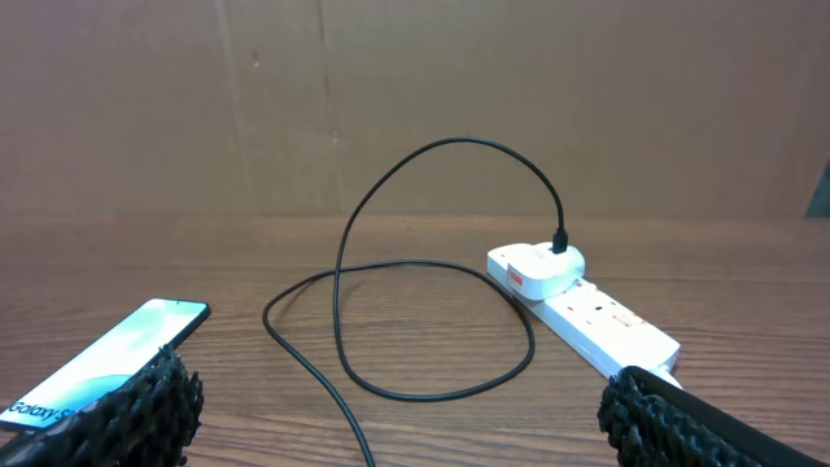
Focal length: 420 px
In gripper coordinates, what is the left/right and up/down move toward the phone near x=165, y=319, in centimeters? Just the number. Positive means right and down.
(-24.2, 17.6)
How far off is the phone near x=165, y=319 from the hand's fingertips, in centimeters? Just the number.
39.7
